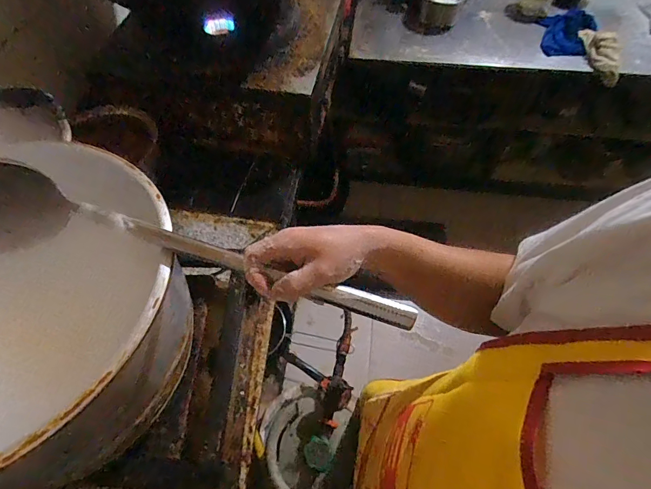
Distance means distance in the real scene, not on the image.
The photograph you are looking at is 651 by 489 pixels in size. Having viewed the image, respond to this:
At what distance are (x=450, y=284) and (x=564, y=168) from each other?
1539 mm

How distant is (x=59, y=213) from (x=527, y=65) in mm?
1264

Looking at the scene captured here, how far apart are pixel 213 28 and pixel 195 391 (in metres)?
0.798

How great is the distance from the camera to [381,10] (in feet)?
4.058

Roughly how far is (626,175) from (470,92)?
32.96 inches

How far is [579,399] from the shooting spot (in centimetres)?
23.6

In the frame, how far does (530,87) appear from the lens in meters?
1.262

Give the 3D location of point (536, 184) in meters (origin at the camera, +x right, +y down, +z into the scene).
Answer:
(0.940, -0.266, 1.783)

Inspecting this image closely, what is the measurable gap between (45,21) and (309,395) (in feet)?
3.255

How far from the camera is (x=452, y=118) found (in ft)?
4.824

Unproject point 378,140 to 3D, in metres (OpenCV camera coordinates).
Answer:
(0.217, -0.430, 1.628)

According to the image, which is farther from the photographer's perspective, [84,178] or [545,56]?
[545,56]

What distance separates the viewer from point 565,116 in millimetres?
1403

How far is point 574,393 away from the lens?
24.0 cm

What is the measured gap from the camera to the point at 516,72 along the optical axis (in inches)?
46.94

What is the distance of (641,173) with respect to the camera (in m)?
1.613

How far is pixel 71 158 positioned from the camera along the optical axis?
1.497 ft

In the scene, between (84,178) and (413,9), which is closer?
(84,178)

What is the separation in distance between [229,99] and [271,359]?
2.879 ft

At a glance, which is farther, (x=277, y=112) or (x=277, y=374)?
(x=277, y=374)

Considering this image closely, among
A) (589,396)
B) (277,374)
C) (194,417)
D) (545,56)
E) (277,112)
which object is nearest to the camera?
(589,396)

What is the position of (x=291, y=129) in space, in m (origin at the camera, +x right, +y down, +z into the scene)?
(-0.102, -0.336, 1.131)

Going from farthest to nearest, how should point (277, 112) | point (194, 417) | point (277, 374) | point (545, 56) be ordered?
point (277, 374), point (545, 56), point (277, 112), point (194, 417)
